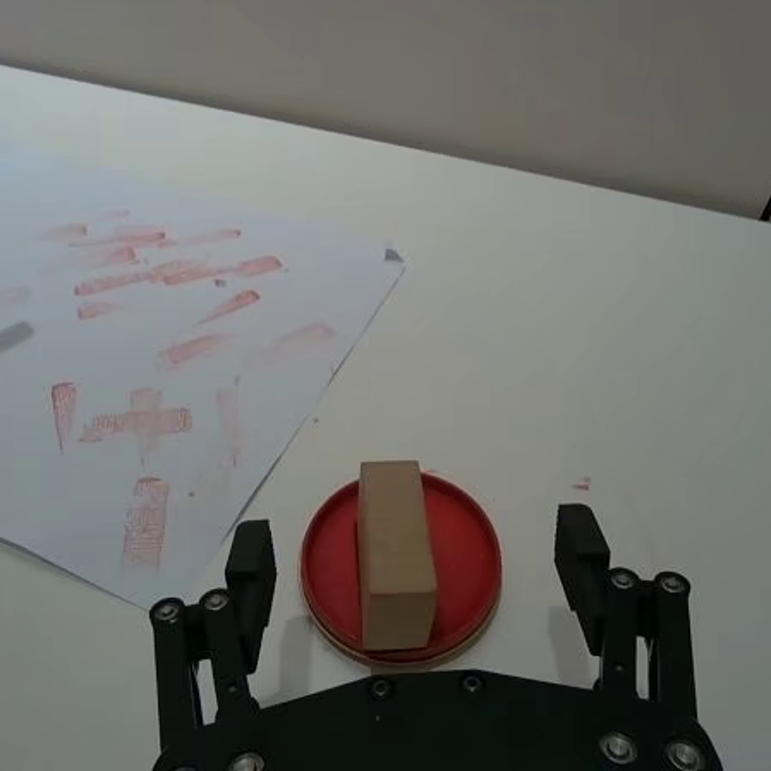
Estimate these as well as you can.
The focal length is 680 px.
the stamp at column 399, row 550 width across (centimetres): 1.9
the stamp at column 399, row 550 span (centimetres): 5.2
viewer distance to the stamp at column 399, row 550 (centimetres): 18.0
